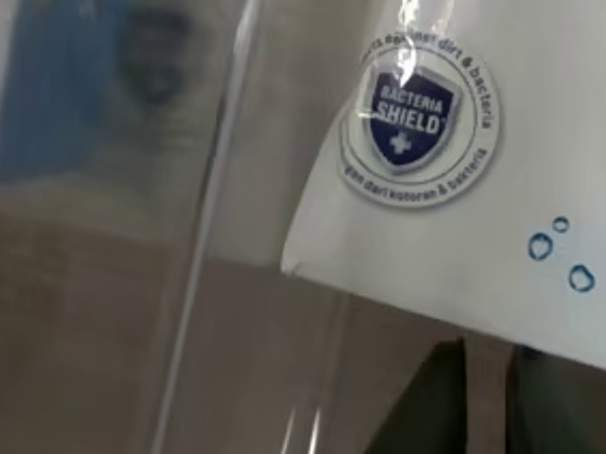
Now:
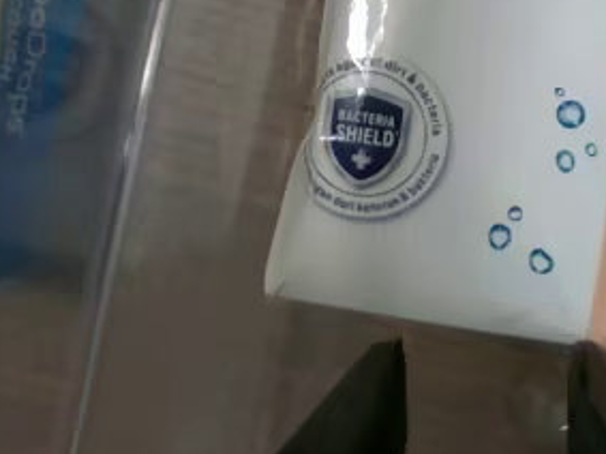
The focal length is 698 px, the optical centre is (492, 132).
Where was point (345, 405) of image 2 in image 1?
on the gripper
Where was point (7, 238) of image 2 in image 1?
[76, 130]
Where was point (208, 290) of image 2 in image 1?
[281, 195]
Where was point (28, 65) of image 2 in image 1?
out of view
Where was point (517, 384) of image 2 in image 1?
hidden
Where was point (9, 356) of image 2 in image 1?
[76, 253]
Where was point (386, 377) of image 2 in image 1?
on the gripper
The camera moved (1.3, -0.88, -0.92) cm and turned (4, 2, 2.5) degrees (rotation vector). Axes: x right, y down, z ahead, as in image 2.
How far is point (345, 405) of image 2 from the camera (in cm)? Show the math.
In image 1: it moves with the camera, so can't triangulate
Depth ≈ 7.4 cm
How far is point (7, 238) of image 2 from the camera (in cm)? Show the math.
In image 1: (76, 130)
Lens distortion: too large to triangulate
Depth ≈ 13.3 cm
